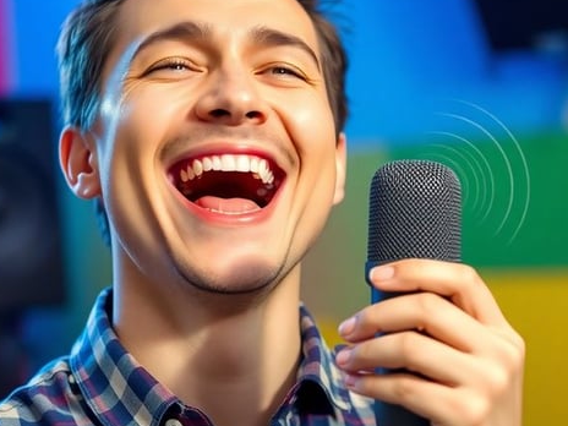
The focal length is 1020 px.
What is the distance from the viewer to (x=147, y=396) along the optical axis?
46.3 inches

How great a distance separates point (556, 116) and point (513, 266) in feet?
1.37

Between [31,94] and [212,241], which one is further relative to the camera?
[31,94]

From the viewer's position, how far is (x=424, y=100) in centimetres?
287

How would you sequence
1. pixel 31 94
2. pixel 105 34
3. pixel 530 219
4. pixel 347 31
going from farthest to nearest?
pixel 31 94, pixel 530 219, pixel 347 31, pixel 105 34

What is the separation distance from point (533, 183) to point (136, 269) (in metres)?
1.66

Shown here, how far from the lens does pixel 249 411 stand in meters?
1.23

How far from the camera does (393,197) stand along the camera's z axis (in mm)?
933

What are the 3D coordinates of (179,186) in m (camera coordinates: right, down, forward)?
(-0.12, -0.03, 1.22)

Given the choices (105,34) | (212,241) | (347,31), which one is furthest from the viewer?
(347,31)

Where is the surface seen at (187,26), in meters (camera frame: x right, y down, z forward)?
(-0.12, -0.23, 1.24)

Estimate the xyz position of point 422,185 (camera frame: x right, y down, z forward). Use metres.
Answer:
(0.13, -0.03, 0.94)

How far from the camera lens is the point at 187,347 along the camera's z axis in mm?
1220

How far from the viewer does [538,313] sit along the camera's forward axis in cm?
273

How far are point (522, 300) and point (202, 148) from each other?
1.77 m

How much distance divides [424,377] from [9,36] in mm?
3223

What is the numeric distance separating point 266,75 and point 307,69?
0.20 ft

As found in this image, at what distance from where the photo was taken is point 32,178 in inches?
126

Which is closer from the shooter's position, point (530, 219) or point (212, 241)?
point (212, 241)

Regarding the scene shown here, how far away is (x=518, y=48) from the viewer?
8.74 ft

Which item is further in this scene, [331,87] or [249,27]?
[331,87]

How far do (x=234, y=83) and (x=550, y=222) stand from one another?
1.67 meters

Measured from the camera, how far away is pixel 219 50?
4.03 ft
